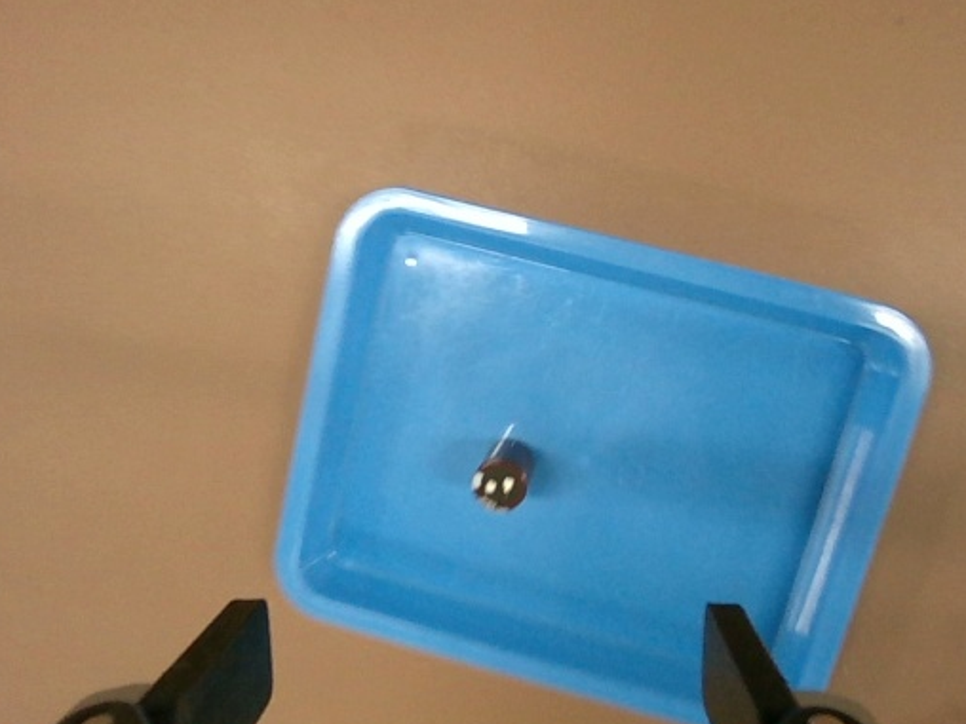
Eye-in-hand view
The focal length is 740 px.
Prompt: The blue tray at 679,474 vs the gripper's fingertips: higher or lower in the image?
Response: The blue tray at 679,474 is higher in the image.

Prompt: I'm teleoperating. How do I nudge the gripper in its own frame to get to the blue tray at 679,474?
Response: The gripper should go 9.8 cm to the right, 2.7 cm down and 27.6 cm forward.

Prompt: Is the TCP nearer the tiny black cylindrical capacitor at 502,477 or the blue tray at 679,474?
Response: It would be the tiny black cylindrical capacitor.

